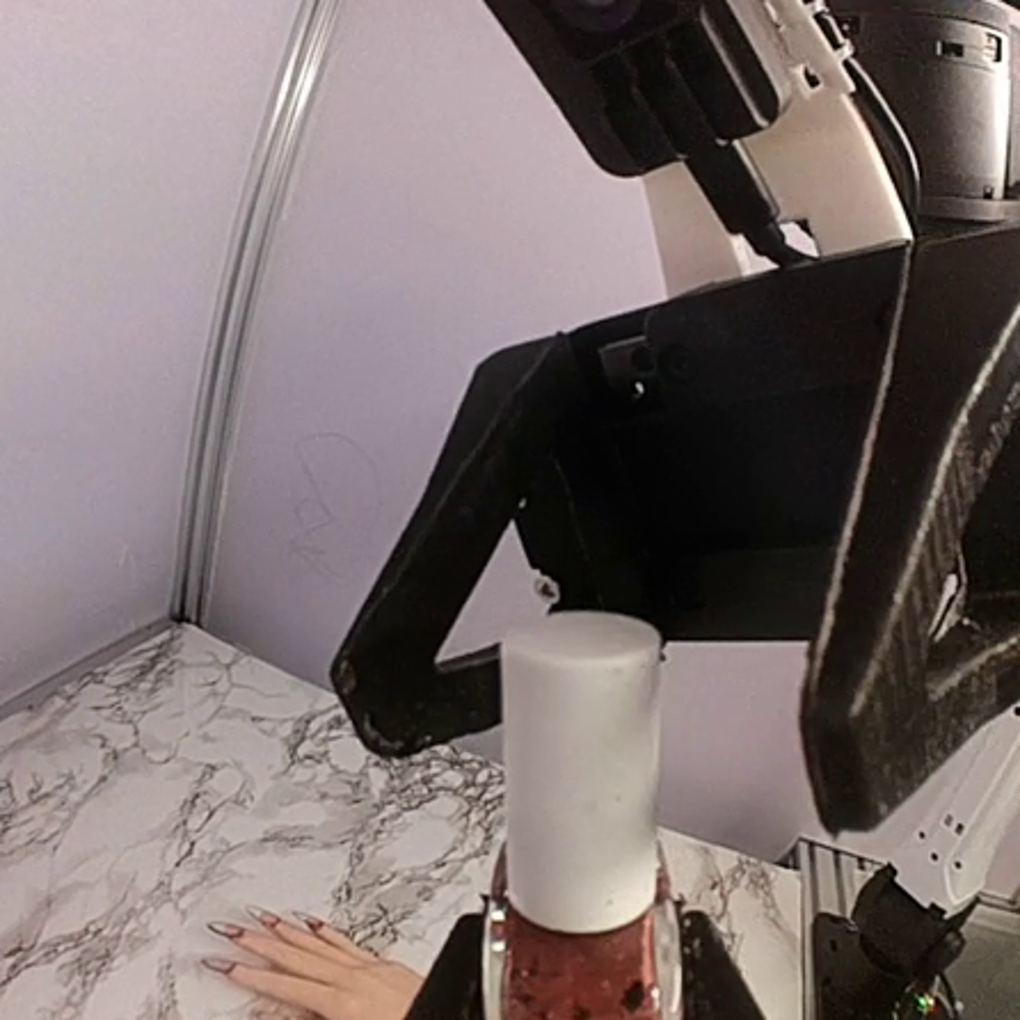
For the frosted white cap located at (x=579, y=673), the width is 0.015 m.
